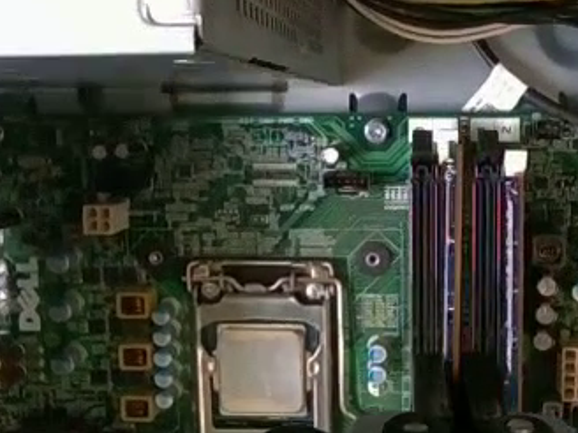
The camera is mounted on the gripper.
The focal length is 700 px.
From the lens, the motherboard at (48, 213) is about 25.7cm away.
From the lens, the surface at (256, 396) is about 24.8cm away.
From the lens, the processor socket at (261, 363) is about 24.5cm away.
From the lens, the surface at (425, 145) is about 21.5cm away.
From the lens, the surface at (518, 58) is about 22.7cm away.
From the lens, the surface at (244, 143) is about 24.0cm away.
